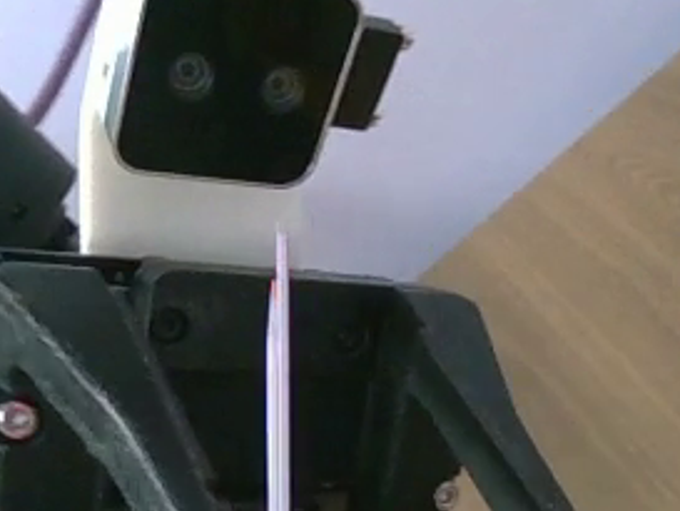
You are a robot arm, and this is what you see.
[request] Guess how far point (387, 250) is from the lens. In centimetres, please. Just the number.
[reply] 76.9
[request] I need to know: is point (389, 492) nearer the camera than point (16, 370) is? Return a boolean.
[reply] false
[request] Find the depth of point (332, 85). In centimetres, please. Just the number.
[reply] 19.4
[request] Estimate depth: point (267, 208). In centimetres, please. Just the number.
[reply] 20.3
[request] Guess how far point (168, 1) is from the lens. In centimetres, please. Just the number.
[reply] 17.2
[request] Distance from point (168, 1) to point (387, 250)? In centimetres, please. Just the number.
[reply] 60.2
